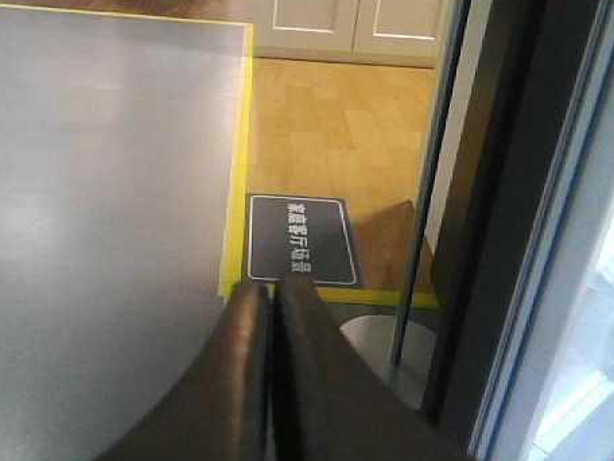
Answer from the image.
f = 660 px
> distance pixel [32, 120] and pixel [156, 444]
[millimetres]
Estimated: 2532 millimetres.
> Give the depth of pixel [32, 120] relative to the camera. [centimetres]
Depth: 236.6 centimetres.
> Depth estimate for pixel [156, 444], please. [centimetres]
I'd say 7.1 centimetres.
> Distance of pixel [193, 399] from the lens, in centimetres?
Close to 8.1 centimetres.
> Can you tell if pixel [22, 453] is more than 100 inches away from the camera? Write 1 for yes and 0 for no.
0
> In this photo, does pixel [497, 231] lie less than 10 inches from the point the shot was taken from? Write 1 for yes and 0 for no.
0
